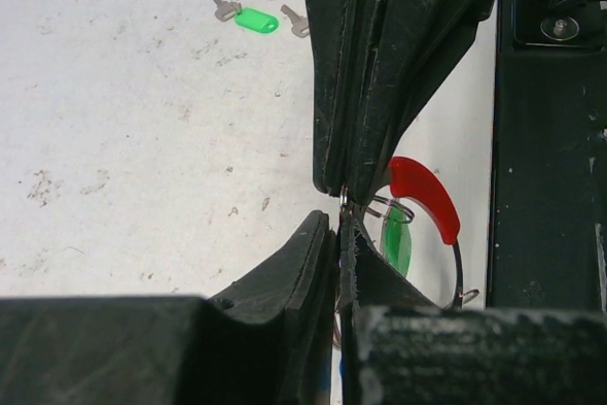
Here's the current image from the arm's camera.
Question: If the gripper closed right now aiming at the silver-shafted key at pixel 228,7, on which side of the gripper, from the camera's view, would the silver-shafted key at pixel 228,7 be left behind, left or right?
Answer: left

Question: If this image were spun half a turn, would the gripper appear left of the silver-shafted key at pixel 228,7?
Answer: yes

